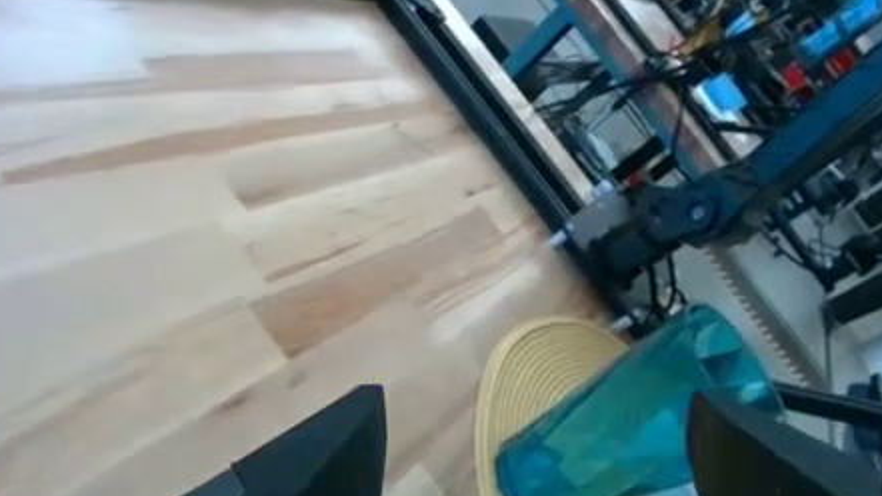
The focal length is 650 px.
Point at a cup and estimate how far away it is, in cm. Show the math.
Position in the image: (617, 435)
Opposite edges: (592, 380), (673, 487)
Span in pixels = √((673 − 592)² + (487 − 380)²) = 134 px
Physical span ≈ 7.3 cm
Distance = focal length × physical span / span in pixels = 650 × 7.3 / 134 = 35.4 cm
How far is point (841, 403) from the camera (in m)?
0.62
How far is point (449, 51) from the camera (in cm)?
71.6
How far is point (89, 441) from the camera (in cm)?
26.5
